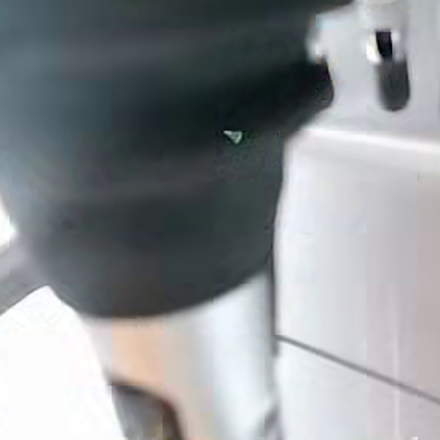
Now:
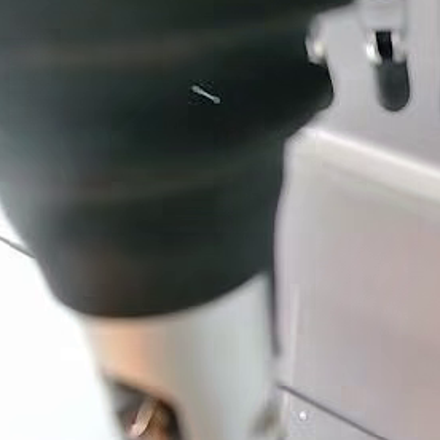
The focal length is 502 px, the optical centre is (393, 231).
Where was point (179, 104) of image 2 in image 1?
on the gripper
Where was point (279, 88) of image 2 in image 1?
on the gripper
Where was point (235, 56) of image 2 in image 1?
on the gripper
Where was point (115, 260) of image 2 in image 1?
on the gripper
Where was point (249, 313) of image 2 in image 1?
on the gripper
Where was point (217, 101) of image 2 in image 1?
on the gripper
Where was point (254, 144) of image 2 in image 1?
on the gripper
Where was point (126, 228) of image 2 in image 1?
on the gripper
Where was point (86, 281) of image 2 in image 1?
on the gripper
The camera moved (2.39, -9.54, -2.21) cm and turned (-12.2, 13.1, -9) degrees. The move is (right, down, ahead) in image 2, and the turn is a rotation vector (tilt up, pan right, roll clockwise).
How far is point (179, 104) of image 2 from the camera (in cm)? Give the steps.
Match in image 1: it moves with the camera, so can't triangulate
Estimated depth ≈ 6.2 cm
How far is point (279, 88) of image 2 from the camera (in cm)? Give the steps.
Match in image 1: it moves with the camera, so can't triangulate
Estimated depth ≈ 6.7 cm
